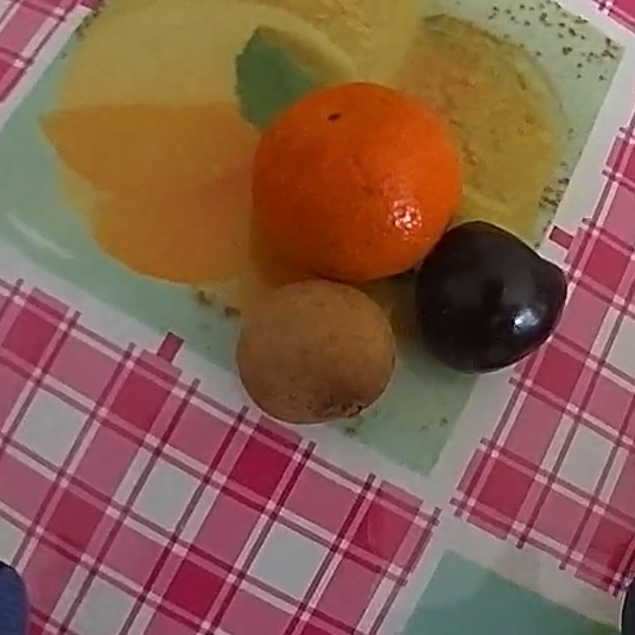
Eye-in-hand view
Which object is smaller, the small orange at (x=357, y=172) or the dark plum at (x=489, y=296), in terms of real physical size?
a: the dark plum
b: the small orange
a

Considering the location of the dark plum at (x=489, y=296), what displacement along the camera's left/right, up/down and forward/back would the small orange at (x=357, y=172) need to reach it?
a: 0.023 meters right, 0.019 meters down, 0.008 meters forward
b: 0.023 meters left, 0.019 meters down, 0.008 meters forward
a

